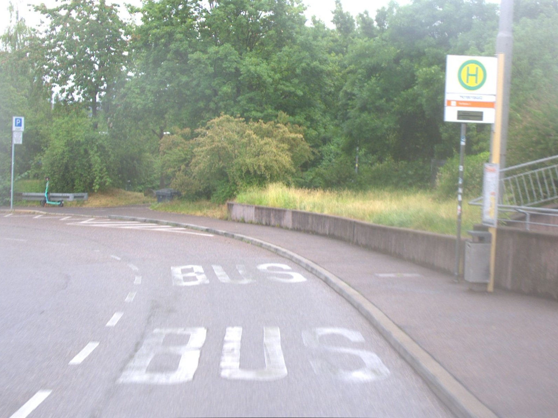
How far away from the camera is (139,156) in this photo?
190ft

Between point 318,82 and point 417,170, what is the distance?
6.13m

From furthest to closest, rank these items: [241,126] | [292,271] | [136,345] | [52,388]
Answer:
[241,126] > [292,271] > [136,345] > [52,388]

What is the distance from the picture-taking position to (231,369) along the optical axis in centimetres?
1046

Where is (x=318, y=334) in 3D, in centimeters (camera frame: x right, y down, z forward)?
(43, 137, 1307)

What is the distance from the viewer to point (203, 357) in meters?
11.3

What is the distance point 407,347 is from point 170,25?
37.3 meters

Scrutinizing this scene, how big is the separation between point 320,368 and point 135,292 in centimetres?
795

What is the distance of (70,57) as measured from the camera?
5223cm

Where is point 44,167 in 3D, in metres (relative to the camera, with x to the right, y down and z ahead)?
(-9.85, -1.74, 50.00)

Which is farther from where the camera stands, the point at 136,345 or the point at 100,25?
the point at 100,25

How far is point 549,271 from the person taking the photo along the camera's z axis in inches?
645

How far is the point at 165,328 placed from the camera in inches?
538

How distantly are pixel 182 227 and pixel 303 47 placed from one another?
13.8 m

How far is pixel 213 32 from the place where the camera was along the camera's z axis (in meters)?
50.1

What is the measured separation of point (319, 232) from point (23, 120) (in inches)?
791

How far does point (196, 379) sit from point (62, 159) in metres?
40.8

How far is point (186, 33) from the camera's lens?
46386mm

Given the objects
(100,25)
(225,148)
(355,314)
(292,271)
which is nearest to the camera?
(355,314)

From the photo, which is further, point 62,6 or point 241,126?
point 62,6

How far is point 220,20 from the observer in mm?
46017

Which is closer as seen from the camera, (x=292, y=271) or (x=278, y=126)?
(x=292, y=271)

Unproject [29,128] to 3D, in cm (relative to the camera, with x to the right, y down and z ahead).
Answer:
(-1004, -324, 4790)
